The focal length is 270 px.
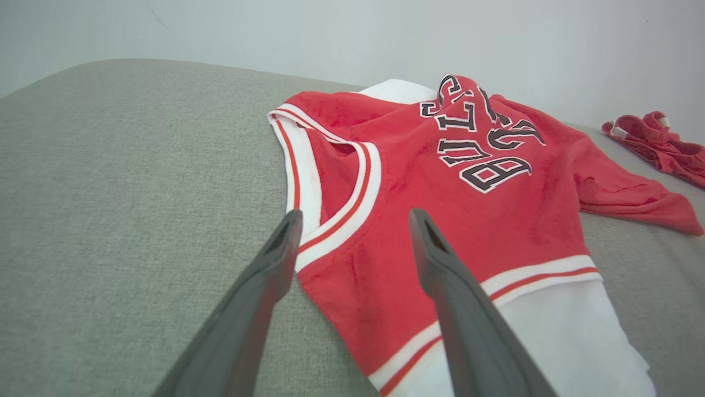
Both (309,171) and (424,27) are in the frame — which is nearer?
(309,171)

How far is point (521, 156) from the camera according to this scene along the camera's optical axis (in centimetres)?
21.9

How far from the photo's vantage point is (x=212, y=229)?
149mm

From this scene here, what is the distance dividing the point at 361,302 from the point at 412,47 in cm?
53.5

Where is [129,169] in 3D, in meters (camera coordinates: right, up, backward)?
(-0.148, 0.026, -0.168)

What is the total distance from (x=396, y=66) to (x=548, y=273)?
494mm

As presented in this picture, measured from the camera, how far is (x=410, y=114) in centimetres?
24.2

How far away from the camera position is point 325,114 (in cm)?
23.8

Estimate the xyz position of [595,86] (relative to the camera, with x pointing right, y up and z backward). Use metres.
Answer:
(0.566, 0.284, -0.588)

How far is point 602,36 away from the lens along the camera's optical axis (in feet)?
1.706

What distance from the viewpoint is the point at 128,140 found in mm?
189

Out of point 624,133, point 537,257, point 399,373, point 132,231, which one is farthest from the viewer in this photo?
point 624,133

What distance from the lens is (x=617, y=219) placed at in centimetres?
22.5

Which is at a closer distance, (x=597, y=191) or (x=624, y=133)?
(x=597, y=191)

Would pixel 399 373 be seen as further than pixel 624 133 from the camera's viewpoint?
No

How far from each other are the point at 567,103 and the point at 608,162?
1.388ft

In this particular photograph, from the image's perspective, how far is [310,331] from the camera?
125mm

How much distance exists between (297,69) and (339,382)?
0.540 meters

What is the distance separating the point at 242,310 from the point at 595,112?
88.5 cm

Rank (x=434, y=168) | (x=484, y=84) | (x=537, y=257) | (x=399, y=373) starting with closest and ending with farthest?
(x=399, y=373), (x=537, y=257), (x=434, y=168), (x=484, y=84)

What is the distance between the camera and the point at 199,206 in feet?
0.516

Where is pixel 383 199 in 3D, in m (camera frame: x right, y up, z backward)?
(0.019, 0.006, -0.166)

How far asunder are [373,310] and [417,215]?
0.189 feet
